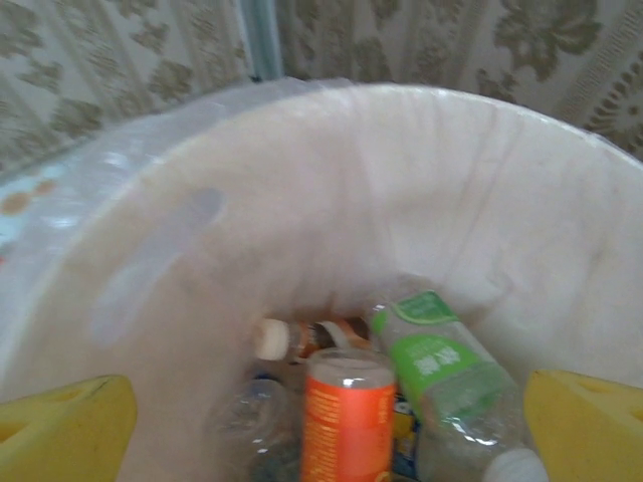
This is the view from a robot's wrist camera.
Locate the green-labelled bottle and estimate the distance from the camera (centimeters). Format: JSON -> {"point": [442, 372], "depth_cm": 23.7}
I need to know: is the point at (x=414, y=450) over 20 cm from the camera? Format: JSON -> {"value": true}
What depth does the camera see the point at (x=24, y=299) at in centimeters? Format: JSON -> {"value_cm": 12.9}
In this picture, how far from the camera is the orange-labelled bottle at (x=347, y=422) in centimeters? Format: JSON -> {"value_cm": 22.9}
